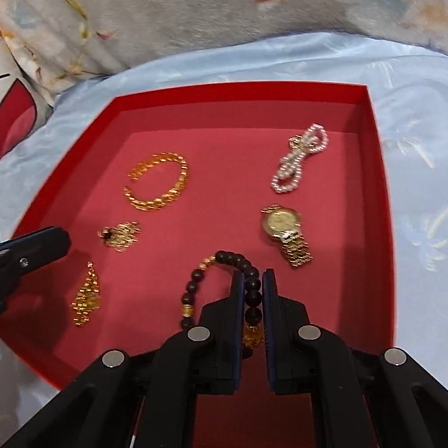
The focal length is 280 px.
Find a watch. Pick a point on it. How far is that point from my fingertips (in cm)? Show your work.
Where the fingertips would meet: at (256, 288), depth ~ 12.9 cm
Watch: at (287, 236), depth ~ 15.7 cm
Ahead = object depth - fingertip depth = 15.7 - 12.9 = 2.8 cm
Right of the fingertips ~ 1.8 cm
Down from the fingertips ~ -2.3 cm
Total distance = sqrt(ahead**2 + right**2 + down**2) = sqrt(2.8**2 + 1.8**2 + (-2.3)**2) = 4.0 cm
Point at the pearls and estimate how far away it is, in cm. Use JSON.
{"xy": [299, 160], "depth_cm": 19.6}
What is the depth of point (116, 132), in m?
0.25
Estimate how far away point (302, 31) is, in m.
0.28
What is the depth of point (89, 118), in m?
0.30
